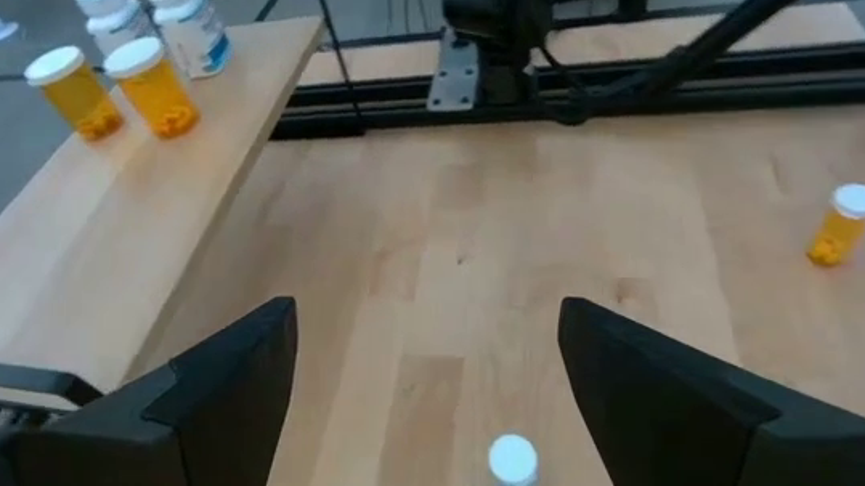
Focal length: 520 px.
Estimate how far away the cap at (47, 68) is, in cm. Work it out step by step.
Actual span ≈ 4.6 cm
Edge pixels: (26, 79), (81, 52)
Span in the image = √((81 − 26)² + (79 − 52)²) = 61 px
Distance = focal length × actual span / span in the image = 520 × 4.6 / 61 = 39.2 cm
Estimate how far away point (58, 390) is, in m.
0.234
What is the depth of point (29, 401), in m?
0.273
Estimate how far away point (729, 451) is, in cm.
6.1
